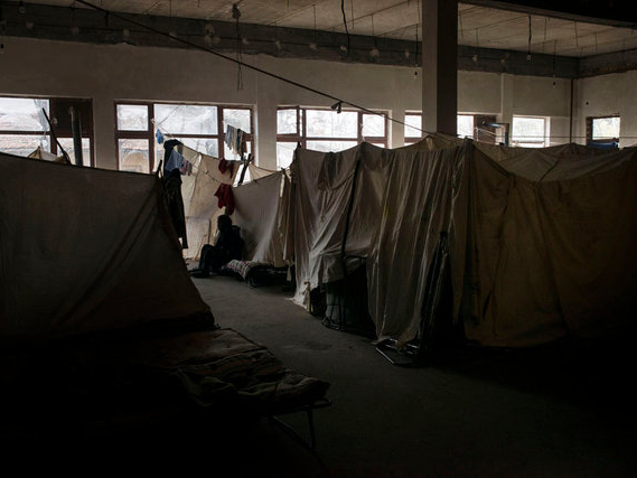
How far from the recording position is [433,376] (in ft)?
14.5

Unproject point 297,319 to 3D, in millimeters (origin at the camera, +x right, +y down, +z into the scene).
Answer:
(-211, 802, 6141)

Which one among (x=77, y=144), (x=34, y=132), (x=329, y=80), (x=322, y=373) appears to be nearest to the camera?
(x=322, y=373)

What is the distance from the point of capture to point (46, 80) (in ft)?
31.1

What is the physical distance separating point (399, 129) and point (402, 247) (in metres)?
7.41

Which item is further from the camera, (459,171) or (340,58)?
(340,58)

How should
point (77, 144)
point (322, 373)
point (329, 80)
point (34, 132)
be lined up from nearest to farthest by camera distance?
point (322, 373), point (77, 144), point (34, 132), point (329, 80)

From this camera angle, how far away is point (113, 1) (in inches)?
362

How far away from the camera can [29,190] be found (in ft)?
12.8

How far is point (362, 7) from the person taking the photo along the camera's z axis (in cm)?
955

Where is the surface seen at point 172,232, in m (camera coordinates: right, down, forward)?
(-1.05, -0.05, 4.48)

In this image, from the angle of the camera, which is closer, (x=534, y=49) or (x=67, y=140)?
(x=67, y=140)

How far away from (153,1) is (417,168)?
5.96m

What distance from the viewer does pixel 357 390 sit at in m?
4.18

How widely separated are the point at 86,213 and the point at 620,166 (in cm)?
420

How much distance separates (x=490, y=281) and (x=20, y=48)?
798 cm

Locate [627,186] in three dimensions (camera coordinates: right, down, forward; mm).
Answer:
(2601, -443, 5151)

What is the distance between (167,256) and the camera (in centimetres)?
445

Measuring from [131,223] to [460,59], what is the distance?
9.73 meters

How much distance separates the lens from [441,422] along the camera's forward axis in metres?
3.63

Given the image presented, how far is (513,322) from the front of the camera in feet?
16.0

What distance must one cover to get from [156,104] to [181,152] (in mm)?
1351

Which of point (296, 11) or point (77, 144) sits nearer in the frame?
point (77, 144)
